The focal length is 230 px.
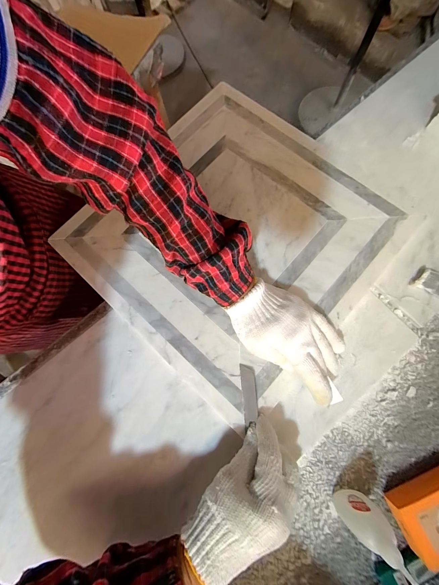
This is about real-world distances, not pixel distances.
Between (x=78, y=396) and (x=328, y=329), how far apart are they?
336 mm

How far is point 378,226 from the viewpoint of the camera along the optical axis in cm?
32.8

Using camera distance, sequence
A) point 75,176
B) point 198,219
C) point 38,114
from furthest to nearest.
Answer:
point 198,219 > point 75,176 > point 38,114

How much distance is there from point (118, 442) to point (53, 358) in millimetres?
146

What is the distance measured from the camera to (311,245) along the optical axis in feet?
1.070

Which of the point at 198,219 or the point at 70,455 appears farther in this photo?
the point at 70,455

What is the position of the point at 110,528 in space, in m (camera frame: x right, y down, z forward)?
(-0.127, 0.275, 0.269)

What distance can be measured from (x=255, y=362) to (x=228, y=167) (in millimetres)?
295

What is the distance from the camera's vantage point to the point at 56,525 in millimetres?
273

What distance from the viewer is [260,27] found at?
4.917ft

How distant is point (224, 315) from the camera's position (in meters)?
0.312

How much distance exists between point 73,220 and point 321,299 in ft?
1.270

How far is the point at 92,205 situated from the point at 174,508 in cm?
34.4

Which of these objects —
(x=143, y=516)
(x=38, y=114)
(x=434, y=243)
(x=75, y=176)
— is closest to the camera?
(x=38, y=114)

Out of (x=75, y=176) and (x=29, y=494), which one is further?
(x=29, y=494)

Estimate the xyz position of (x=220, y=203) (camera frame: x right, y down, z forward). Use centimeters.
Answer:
(0.2, -13.6, 35.1)

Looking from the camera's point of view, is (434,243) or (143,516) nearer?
(143,516)

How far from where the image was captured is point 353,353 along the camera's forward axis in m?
0.304

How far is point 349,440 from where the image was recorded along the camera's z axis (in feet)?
0.960

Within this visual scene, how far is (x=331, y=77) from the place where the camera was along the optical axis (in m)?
1.345

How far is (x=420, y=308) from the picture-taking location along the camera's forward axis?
314mm

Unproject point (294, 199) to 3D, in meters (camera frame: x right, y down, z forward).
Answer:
(0.112, -0.139, 0.345)

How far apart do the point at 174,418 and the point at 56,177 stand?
0.926 feet
